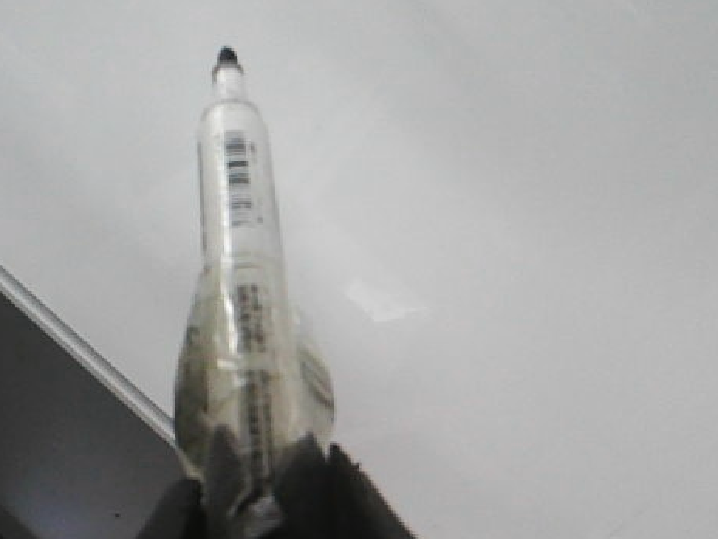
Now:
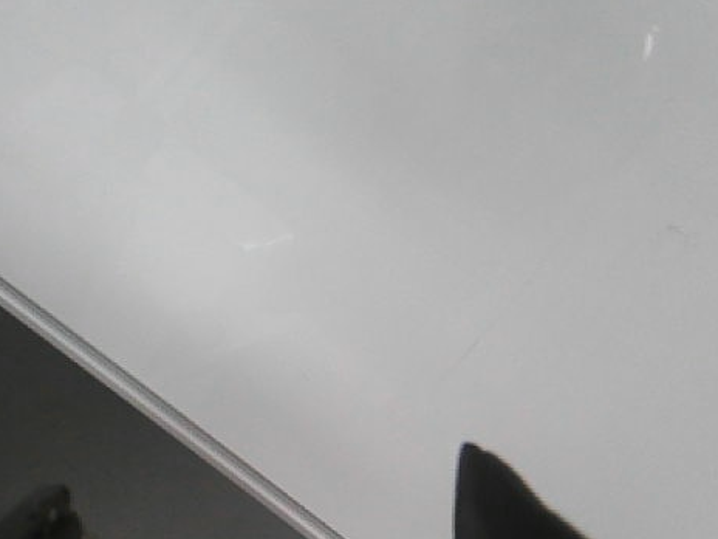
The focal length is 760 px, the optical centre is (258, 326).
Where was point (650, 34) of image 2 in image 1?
out of view
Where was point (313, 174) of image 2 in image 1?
[453, 339]
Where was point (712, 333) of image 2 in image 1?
out of view
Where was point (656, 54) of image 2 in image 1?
out of view
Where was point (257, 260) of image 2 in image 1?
[392, 410]
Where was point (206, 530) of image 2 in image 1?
out of view
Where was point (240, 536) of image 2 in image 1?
out of view
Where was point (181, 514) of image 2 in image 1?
out of view
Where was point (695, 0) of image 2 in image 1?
out of view
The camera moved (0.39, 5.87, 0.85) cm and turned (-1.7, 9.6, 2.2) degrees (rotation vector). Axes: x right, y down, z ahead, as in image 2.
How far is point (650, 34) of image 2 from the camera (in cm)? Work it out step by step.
Match in image 1: out of view, so can't triangulate
Estimated depth ~ 25.7 cm
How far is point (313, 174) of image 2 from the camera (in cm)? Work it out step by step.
Match in image 1: (453, 339)
Lens distortion: small
Without the rotation = (453, 339) rotated by (1.7, -9.6, -2.2) degrees = (322, 311)
Parallax in y = 311 - 174 = 137 px
Pixels from centre = 311 - 326 = -15 px
Depth = (focal length * move down - pixels from centre * move ahead) / parallax = (760 * 5.87 - (-15) * 0.85) / 137 = (4461.2 - (-12.75)) / 137 = 4473.95 / 137 = 32.7 cm
